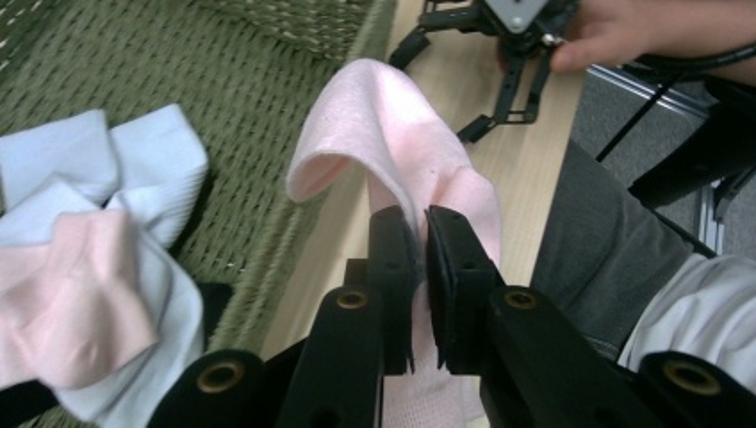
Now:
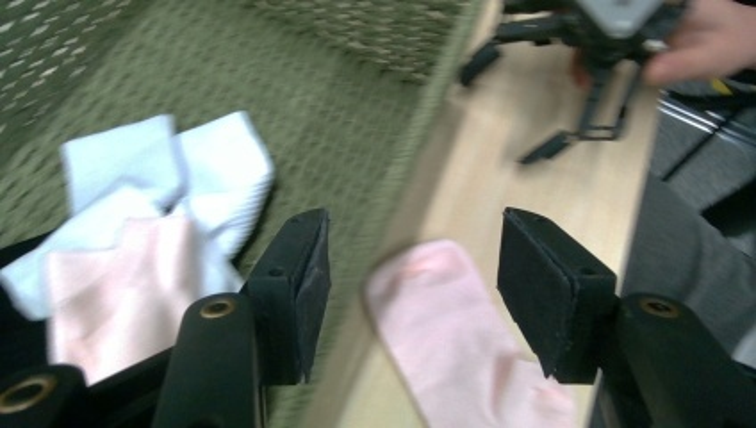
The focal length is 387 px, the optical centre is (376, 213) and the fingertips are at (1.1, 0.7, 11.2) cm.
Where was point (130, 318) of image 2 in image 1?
[68, 307]
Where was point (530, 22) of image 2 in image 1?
[452, 11]
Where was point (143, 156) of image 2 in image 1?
[76, 151]
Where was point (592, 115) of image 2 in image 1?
[507, 100]
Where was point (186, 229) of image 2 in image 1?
[121, 221]
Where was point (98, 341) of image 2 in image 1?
[37, 329]
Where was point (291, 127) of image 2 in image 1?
[227, 118]
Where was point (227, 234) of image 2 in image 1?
[164, 224]
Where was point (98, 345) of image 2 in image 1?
[37, 332]
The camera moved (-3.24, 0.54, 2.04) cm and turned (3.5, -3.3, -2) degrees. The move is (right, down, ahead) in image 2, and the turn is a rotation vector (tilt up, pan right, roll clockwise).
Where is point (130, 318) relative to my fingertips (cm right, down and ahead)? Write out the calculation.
Same point in image 1: (68, 307)
Lens distortion: small
Corrected for the turn = (68, 307) rotated by (-3.5, 3.3, 2) degrees = (95, 318)
Parallax in x = 95 - 130 = -35 px
Pixels from centre = 95 - 376 = -281 px
Depth = (focal length · move right - pixels from centre · move ahead) / parallax = (387 · (-3.24) - (-281) · 2.04) / (-35) = (-1253.88 - (-573.24)) / (-35) = -680.64 / (-35) = 19.4 cm
Right of the camera = (x - centre x) · depth / focal length = (130 - 376) · 19.4 / 387 = -12.3 cm
Down from the camera = (y - centre y) · depth / focal length = (318 - 213) · 19.4 / 387 = 5.3 cm
From the fingertips = (right, down, depth) - fingertips = (-12.3, 5.3, 19.4) - (1.1, 0.7, 11.2) = (-13.4, 4.6, 8.2) cm
If I closed now, would that point be between the fingertips? no
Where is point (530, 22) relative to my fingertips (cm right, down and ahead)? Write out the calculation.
Same point in image 1: (452, 11)
Lens distortion: small
Corrected for the turn = (452, 11) rotated by (-3.5, 3.3, 2) degrees = (479, 41)
Parallax in x = 479 - 530 = -51 px
Pixels from centre = 479 - 376 = 103 px
Depth = (focal length · move right - pixels from centre · move ahead) / parallax = (387 · (-3.24) - 103 · 2.04) / (-51) = (-1253.88 - 210.12) / (-51) = -1464 / (-51) = 28.7 cm
Right of the camera ≈ 11.5 cm
Down from the camera ≈ -14.3 cm
From the fingertips = (right, down, depth) - fingertips = (11.5, -14.3, 28.7) - (1.1, 0.7, 11.2) = (10.4, -15.0, 17.5) cm
If I closed now, would that point be between the fingertips? no
